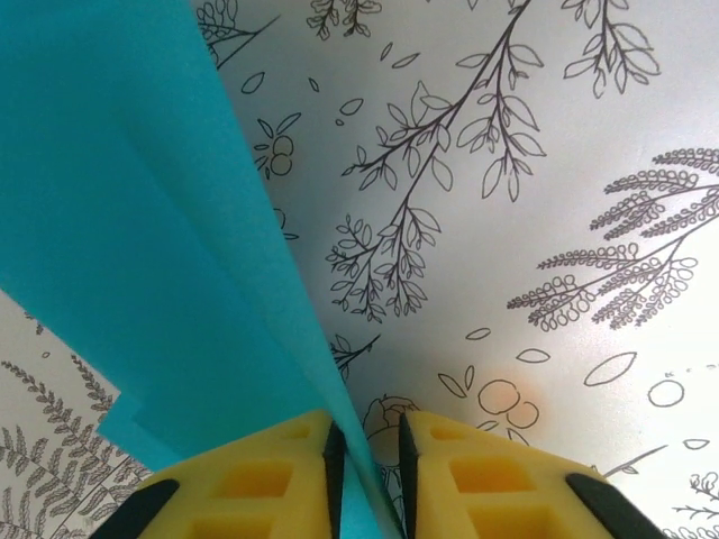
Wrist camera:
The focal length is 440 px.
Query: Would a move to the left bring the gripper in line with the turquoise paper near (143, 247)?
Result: yes
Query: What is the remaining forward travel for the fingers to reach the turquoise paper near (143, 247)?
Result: 2.8 cm more.
